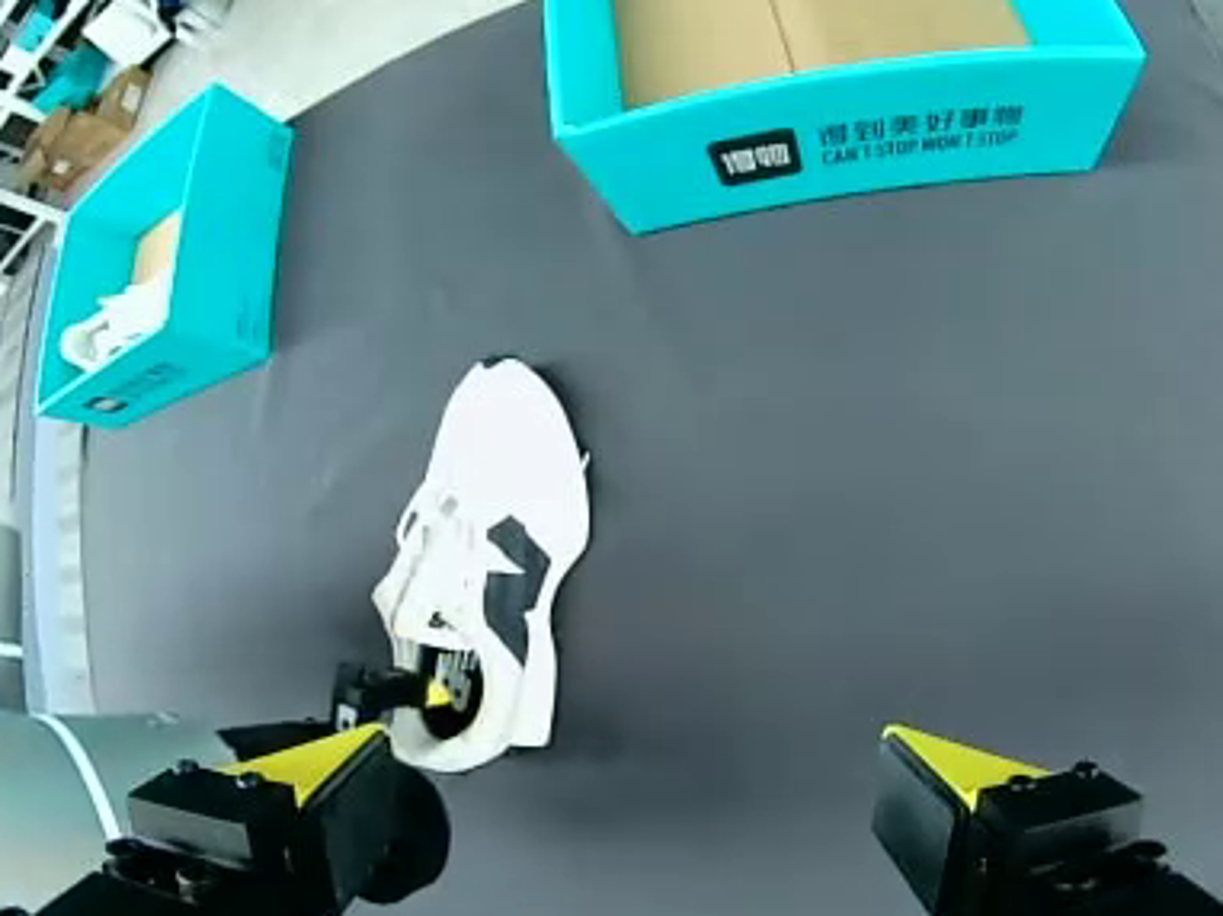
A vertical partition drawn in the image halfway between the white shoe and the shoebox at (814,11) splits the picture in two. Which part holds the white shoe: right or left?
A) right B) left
B
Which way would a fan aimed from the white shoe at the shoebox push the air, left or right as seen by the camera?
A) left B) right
B
